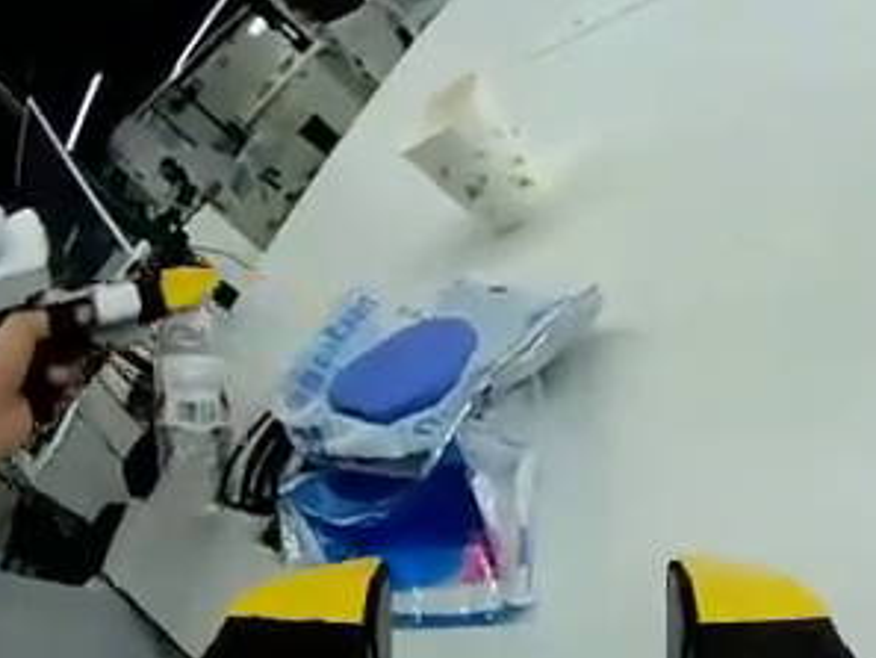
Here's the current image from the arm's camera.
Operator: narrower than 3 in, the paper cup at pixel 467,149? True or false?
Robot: True
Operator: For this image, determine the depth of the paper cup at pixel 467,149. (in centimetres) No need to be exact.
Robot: 34 cm
